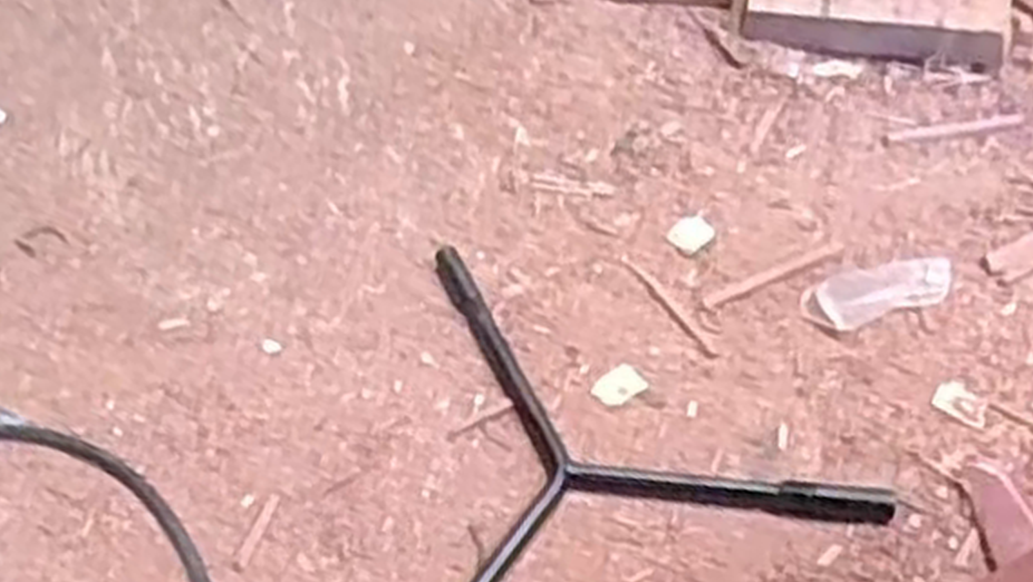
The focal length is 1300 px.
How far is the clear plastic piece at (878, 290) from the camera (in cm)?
64.0
